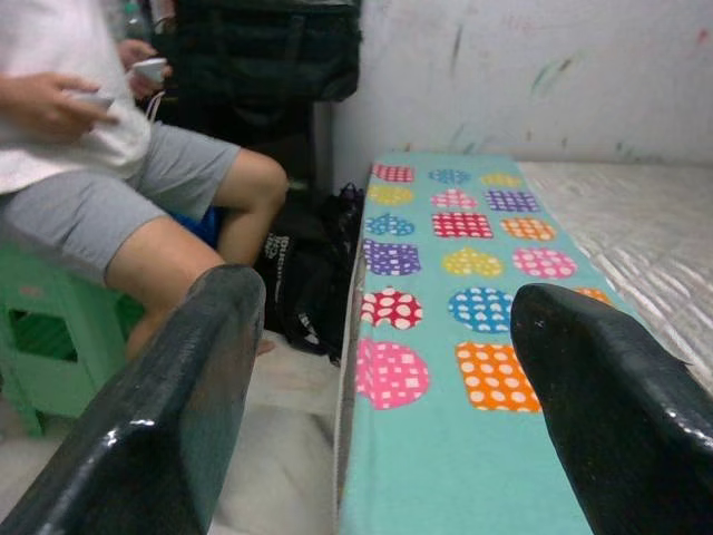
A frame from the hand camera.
What's the additional depth of the point at 478,284 compared with the point at 488,516?
37.3 centimeters.
Depth reading at the point at 72,372?
86.3 centimeters.
Tell me the distance from the viewpoint to the point at 491,320.
72.0 centimeters.
From this vantage point, how far off is the point at 536,186?
127.2 centimeters.
Give me the depth of the point at 553,328.
8.5 centimeters.
How far is the point at 221,288 from me, looking through this camera?
8.5 centimeters.
